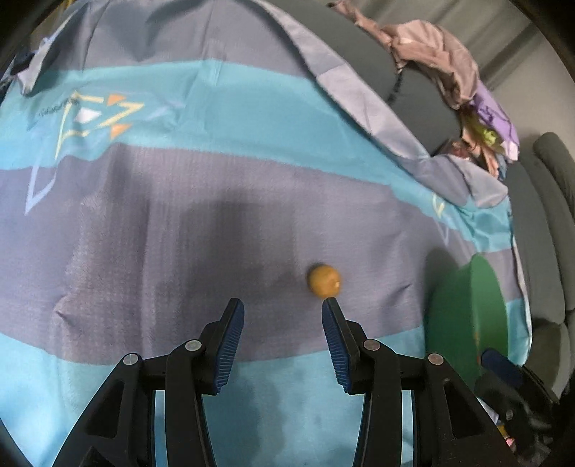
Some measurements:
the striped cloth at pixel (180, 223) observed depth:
0.156 m
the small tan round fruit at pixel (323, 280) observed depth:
0.170 m
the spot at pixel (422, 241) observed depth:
0.281 m
